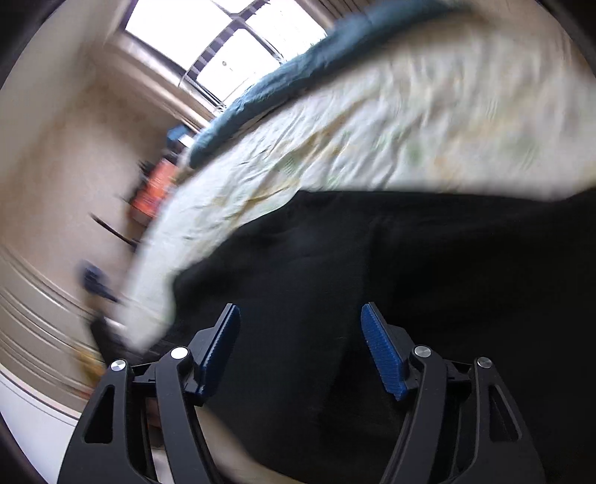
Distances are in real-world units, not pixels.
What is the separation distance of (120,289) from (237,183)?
1858mm

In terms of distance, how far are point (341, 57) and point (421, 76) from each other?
12.30 inches

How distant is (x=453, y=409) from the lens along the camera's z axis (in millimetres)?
51

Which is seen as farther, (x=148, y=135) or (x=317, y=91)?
(x=148, y=135)

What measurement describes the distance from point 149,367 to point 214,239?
1.156ft

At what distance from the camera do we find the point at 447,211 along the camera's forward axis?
0.14 metres

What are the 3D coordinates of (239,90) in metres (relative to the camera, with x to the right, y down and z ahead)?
(-0.540, -1.364, 1.568)

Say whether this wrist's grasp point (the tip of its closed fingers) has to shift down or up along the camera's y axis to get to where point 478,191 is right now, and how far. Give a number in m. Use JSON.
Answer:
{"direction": "up", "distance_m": 0.082}

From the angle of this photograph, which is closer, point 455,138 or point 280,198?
point 455,138

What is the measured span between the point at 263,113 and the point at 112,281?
187.2cm

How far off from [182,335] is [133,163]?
225.6 cm

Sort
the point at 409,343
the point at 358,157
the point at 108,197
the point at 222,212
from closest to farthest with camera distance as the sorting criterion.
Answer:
the point at 409,343, the point at 358,157, the point at 222,212, the point at 108,197

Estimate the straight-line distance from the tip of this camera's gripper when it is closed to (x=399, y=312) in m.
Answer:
0.06

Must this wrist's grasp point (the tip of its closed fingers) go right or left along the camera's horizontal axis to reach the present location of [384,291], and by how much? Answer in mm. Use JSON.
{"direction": "right", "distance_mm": 53}

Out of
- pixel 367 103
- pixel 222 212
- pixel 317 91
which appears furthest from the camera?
pixel 317 91

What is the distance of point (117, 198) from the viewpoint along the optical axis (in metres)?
1.56

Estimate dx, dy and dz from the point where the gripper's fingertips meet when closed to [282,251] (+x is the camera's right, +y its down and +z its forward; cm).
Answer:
(-2.0, -3.4, 9.3)

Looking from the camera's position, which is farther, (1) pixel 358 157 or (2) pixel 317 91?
(2) pixel 317 91

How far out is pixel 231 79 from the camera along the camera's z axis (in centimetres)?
148.0

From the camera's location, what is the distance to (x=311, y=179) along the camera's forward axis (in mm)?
302

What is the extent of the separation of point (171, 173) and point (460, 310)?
2.14 meters

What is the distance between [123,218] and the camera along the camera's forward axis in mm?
1595

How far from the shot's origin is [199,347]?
80mm

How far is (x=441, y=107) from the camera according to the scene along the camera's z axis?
20.7cm

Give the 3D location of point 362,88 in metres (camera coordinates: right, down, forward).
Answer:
(0.124, -0.329, 0.371)

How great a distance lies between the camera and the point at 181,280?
313 mm

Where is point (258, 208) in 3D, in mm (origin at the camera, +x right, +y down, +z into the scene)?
(-69, -64, 353)
